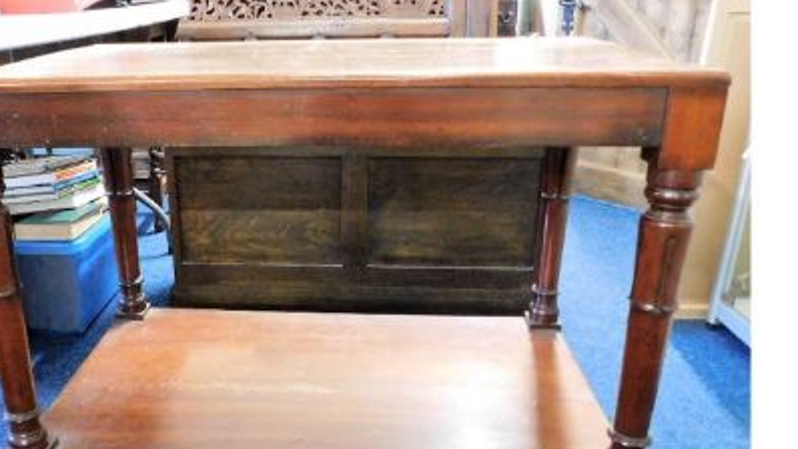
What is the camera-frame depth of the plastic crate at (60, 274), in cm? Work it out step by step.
Edges: (107, 214), (32, 330)
Real size across the view ≈ 34.0 cm
Size in pixels = √((107 - 32)² + (330 - 214)²) = 138 px
Focal length ≈ 720 px
Depth = focal length × real size / size in pixels = 720 × 34.0 / 138 = 177.4 cm
